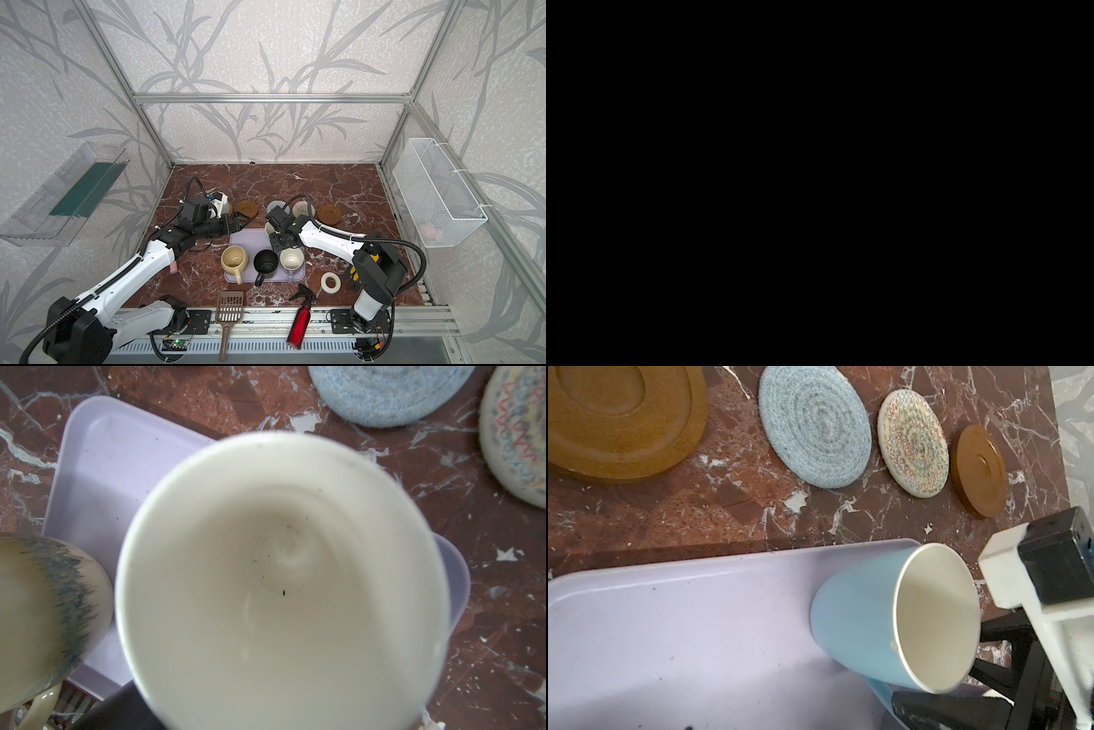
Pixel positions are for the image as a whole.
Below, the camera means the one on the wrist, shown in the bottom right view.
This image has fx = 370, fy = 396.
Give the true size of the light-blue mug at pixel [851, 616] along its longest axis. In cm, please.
11.5
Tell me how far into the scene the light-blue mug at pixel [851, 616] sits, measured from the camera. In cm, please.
23.0
